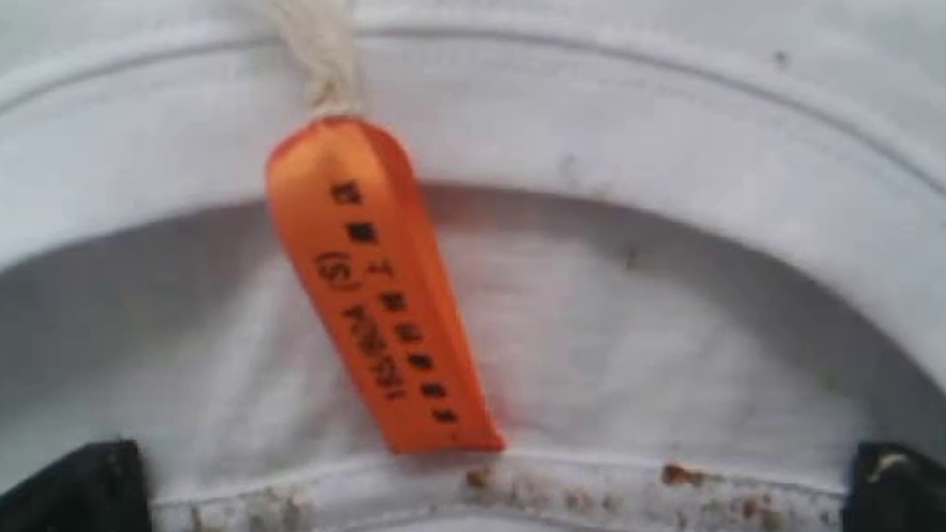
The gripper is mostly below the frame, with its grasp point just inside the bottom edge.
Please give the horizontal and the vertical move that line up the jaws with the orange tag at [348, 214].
left by 1.7 centimetres / up by 4.4 centimetres
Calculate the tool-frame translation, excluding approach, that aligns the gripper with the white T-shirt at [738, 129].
right by 2.8 centimetres / up by 5.0 centimetres
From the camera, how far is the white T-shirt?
approx. 10.6 centimetres
